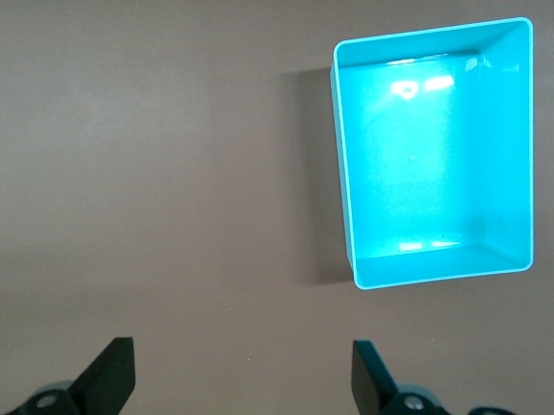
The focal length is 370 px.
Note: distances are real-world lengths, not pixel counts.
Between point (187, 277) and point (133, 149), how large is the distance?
220 mm

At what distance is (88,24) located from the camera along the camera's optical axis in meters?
0.546

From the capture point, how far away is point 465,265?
53.2 centimetres

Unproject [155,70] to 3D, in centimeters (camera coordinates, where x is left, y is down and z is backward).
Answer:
(18.3, -20.6, -55.7)

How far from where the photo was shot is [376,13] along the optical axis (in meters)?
0.547

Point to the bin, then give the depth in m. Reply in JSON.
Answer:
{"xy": [344, 172], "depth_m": 0.498}

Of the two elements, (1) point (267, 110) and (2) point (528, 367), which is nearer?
(1) point (267, 110)

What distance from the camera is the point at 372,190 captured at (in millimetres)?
586

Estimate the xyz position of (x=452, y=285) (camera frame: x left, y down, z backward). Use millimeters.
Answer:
(-288, 129, -610)

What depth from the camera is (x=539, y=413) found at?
645 millimetres

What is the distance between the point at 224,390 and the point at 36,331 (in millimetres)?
336

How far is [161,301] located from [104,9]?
18.01 inches

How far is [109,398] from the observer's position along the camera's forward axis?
125mm

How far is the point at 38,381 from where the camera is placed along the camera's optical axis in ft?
2.075

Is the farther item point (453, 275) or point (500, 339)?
point (500, 339)

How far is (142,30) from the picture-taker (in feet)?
1.798

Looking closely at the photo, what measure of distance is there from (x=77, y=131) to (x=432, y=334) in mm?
662

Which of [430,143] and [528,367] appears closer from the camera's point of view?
[430,143]
